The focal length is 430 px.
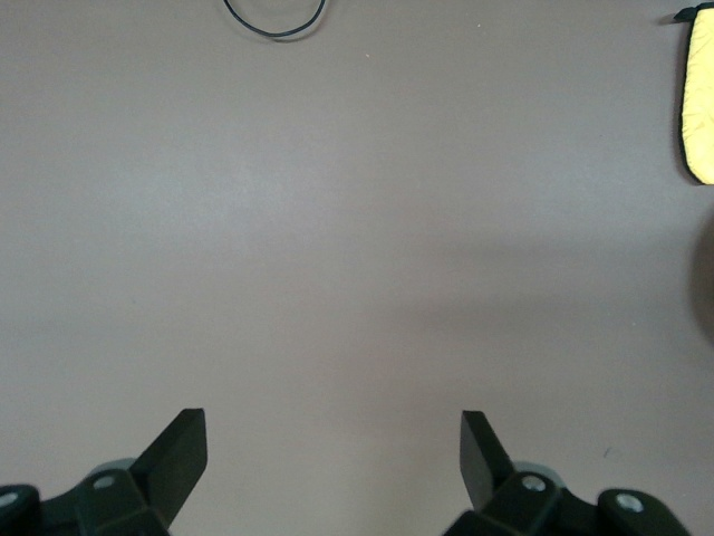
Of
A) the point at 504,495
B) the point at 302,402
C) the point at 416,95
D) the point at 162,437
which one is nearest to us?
the point at 504,495

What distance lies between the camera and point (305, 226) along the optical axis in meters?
0.62

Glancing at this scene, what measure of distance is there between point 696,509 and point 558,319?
375 millimetres

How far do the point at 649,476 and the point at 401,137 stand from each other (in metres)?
0.64

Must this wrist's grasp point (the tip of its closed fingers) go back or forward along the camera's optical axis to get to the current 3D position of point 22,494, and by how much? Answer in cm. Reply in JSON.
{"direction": "back", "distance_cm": 5.5}

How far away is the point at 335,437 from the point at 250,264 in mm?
292

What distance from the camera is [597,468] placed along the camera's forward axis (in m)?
0.66

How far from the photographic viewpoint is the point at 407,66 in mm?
589

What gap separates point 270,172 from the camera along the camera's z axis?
61.0 cm

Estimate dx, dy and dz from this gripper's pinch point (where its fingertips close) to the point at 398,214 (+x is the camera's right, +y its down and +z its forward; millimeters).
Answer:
(64, -144, 449)

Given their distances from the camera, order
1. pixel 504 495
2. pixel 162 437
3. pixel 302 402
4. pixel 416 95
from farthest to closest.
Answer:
pixel 302 402, pixel 416 95, pixel 162 437, pixel 504 495

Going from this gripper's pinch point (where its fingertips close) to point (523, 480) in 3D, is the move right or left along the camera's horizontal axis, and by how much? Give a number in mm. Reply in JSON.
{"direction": "right", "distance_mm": 53}

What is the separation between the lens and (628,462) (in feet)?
2.15

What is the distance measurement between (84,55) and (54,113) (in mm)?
92

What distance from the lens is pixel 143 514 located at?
0.292 ft

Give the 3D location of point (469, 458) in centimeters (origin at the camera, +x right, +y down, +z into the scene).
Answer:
(3.6, 6.1, 14.1)

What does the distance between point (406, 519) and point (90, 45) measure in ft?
2.74

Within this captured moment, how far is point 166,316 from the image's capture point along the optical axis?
64.0 cm

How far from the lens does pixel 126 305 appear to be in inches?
25.15

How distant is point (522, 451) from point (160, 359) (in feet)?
1.86

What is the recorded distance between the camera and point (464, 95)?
0.59 meters

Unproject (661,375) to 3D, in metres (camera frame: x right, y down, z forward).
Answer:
(0.447, 0.153, 0.638)

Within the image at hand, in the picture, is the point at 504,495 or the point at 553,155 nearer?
the point at 504,495

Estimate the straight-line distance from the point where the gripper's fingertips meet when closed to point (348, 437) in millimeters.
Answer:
529

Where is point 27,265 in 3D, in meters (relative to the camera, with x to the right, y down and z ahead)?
(-0.493, -0.011, 0.634)

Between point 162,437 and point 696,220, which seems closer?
point 162,437
